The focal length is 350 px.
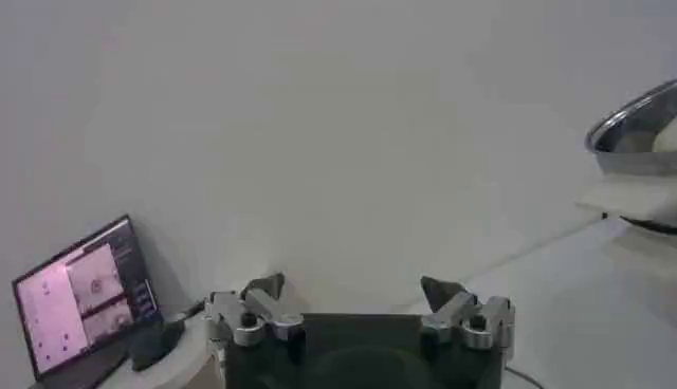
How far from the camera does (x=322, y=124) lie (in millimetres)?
663

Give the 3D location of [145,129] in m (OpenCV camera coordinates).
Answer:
(-0.394, -0.135, 0.717)

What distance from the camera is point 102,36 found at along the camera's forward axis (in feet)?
2.273

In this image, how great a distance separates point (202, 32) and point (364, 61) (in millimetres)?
316

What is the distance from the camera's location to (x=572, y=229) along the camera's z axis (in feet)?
2.091

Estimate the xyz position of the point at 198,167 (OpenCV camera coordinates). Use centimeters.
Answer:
(-28.3, -5.6, 71.6)

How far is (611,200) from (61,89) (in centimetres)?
94.0

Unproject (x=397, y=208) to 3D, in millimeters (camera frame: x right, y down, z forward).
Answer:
(118, 27, 676)

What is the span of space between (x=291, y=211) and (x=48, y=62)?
594 mm

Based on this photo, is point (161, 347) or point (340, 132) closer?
point (161, 347)

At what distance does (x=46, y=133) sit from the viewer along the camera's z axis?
2.461 feet

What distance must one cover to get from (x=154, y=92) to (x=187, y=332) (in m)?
0.468

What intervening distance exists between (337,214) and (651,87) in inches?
22.43

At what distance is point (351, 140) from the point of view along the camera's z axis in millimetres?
662

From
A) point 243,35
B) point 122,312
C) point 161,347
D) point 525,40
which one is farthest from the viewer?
point 122,312

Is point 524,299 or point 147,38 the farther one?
point 147,38

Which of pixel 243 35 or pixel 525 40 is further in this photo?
pixel 243 35

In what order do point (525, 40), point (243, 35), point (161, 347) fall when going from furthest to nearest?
point (243, 35) > point (525, 40) > point (161, 347)

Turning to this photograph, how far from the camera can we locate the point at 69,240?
794 mm

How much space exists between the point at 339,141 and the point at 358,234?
0.187m

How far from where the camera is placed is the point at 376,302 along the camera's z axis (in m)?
0.721

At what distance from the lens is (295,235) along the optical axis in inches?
28.20

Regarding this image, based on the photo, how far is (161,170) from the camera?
72.9 cm
